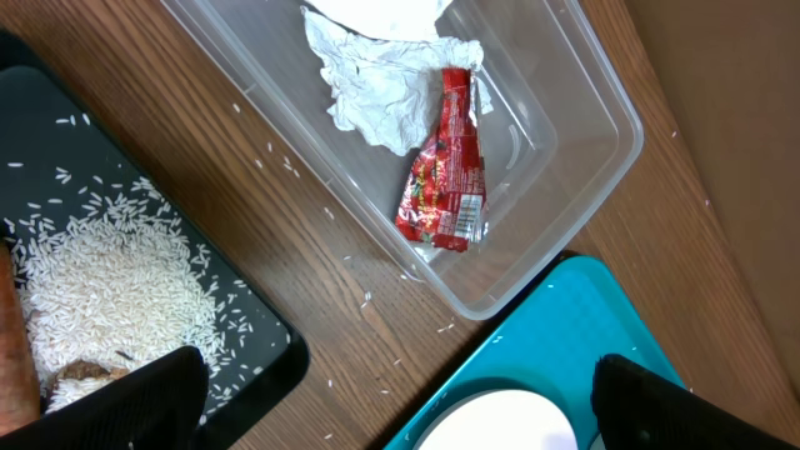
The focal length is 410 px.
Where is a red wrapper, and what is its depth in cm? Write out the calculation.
Location: (443, 204)
Edge pixels: (434, 245), (473, 100)
Apparent span = sqrt((473 - 434)^2 + (245 - 100)^2) = 150 px
Real span: about 11.0 cm
Distance = focal length * real span / apparent span = 410 * 11.0 / 150 = 30.1 cm
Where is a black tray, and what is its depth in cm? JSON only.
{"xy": [45, 144], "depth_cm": 24.4}
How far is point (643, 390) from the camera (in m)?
0.077
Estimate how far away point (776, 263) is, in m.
0.446
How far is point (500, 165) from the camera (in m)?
0.358
